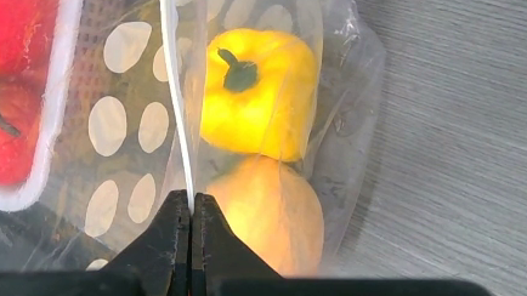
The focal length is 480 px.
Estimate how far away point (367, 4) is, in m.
0.309
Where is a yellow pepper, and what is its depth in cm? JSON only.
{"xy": [261, 73], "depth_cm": 25.4}
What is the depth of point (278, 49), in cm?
25.7
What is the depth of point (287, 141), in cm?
25.6
